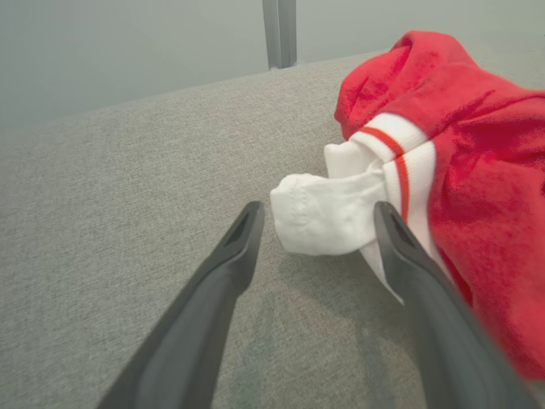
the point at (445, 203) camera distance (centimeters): 9.5
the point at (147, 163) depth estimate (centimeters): 22.6
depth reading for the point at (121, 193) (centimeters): 20.6
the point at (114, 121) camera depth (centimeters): 28.3
